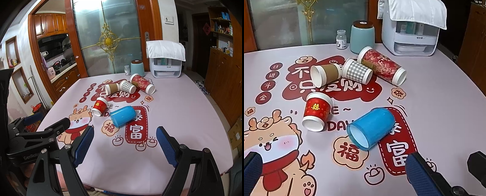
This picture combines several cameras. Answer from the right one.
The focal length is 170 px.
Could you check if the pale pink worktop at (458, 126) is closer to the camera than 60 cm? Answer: Yes
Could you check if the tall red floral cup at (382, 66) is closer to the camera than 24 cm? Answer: No
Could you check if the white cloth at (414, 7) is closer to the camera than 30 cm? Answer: No
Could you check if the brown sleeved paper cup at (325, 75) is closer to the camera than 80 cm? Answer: Yes
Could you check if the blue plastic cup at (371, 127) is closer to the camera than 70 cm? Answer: Yes
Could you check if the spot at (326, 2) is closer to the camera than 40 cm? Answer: No
